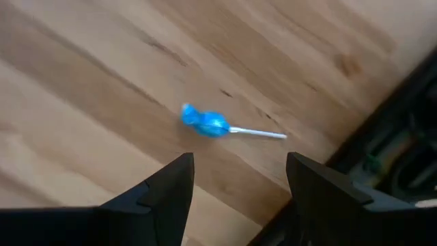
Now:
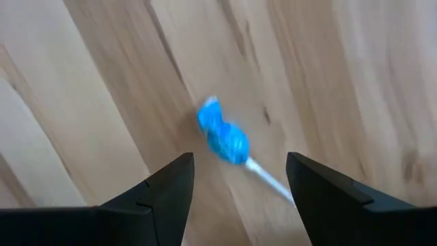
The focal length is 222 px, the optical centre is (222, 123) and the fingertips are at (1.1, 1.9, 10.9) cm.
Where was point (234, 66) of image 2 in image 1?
[186, 76]
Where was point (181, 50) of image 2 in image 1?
[148, 87]
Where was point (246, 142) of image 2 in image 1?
[223, 117]
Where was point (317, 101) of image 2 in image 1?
[253, 65]
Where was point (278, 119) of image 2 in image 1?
[237, 92]
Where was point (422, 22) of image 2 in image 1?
out of view
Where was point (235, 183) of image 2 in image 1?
[233, 146]
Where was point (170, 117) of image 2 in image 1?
[166, 130]
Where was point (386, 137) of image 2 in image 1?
[313, 57]
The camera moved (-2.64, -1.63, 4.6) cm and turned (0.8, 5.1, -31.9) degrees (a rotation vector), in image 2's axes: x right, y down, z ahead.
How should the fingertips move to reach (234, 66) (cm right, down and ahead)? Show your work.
Match in image 1: (186, 76)
Lens distortion: small
Without the rotation = (186, 76) rotated by (-0.8, -5.1, 31.9) degrees = (197, 61)
Parallax in x = 197 − 234 = -37 px
Pixels from centre = 197 − 222 = -25 px
Depth = (focal length × move right − pixels from centre × move ahead) / parallax = (222 × (-2.64) − (-25) × 4.6) / (-37) = (-586.08 − (-115)) / (-37) = -471.08 / (-37) = 12.7 cm
Right of the camera = (x − centre x) × depth / focal length = (234 − 222) × 12.7 / 222 = 0.7 cm
Down from the camera = (y − centre y) × depth / focal length = (66 − 123) × 12.7 / 222 = -3.3 cm
From the fingertips = (right, down, depth) − fingertips = (0.7, -3.3, 12.7) − (1.1, 1.9, 10.9) = (-0.4, -5.2, 1.8) cm
Is that point where the fingertips would close? no
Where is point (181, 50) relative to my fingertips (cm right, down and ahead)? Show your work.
Match in image 1: (148, 87)
Lens distortion: small
Without the rotation = (148, 87) rotated by (-0.8, -5.1, 31.9) degrees = (157, 49)
Parallax in x = 157 − 181 = -24 px
Pixels from centre = 157 − 222 = -65 px
Depth = (focal length × move right − pixels from centre × move ahead) / parallax = (222 × (-2.64) − (-65) × 4.6) / (-24) = (-586.08 − (-299)) / (-24) = -287.08 / (-24) = 12.0 cm
Right of the camera = (x − centre x) × depth / focal length = (181 − 222) × 12.0 / 222 = -2.2 cm
Down from the camera = (y − centre y) × depth / focal length = (50 − 123) × 12.0 / 222 = -3.9 cm
From the fingertips = (right, down, depth) − fingertips = (-2.2, -3.9, 12.0) − (1.1, 1.9, 10.9) = (-3.3, -5.8, 1.1) cm
Is that point where the fingertips would close? no
